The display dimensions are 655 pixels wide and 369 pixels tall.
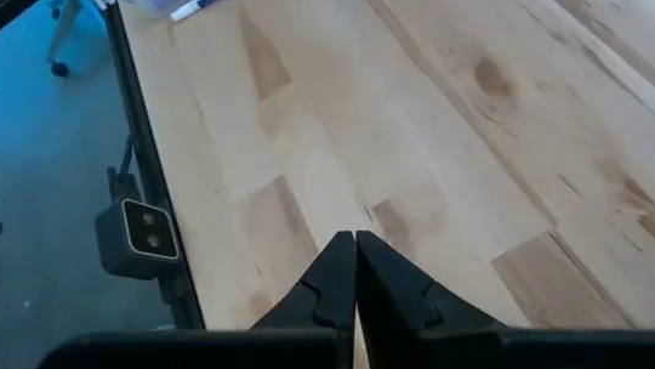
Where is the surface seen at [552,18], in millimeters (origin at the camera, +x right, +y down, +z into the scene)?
(150, -111, 261)

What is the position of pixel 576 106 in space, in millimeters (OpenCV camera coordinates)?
(151, -47, 237)

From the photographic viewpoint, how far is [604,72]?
239 mm

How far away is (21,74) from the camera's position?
82.35 inches

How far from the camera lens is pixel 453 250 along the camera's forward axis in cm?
23.3

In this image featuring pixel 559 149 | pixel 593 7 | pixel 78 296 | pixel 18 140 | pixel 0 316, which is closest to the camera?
pixel 559 149

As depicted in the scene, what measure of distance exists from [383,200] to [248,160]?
0.113 meters

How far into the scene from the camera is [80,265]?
1.479 metres

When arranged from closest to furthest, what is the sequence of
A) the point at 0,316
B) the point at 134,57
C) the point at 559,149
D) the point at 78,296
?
the point at 559,149 < the point at 134,57 < the point at 78,296 < the point at 0,316

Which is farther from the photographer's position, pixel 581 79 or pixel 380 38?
pixel 380 38

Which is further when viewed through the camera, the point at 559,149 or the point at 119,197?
the point at 119,197

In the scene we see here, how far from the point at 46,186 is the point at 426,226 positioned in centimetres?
196.2

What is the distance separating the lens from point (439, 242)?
23.8cm

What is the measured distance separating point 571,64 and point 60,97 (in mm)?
2236

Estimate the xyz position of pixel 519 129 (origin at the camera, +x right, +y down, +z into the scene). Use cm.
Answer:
(11.9, -3.4, 24.4)

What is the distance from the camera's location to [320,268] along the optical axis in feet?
0.262

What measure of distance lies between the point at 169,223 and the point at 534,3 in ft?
1.001

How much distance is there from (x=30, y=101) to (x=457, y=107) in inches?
94.03

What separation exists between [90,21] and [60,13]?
0.223m

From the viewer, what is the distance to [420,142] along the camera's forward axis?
0.263m

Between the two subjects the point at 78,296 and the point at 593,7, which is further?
the point at 78,296

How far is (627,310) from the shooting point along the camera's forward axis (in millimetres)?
197

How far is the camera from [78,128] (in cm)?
176.3
